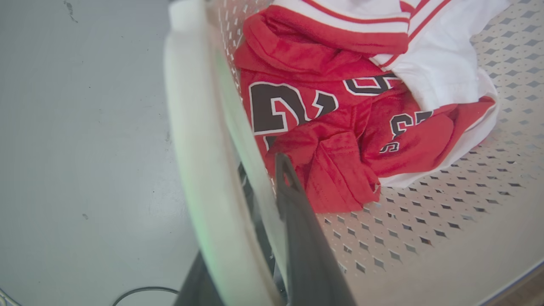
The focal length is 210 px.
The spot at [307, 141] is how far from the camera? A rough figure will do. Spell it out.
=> Twenty centimetres.
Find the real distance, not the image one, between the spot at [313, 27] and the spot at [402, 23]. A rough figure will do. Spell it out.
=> Seven centimetres.
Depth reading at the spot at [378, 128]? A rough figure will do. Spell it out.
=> Twenty centimetres.
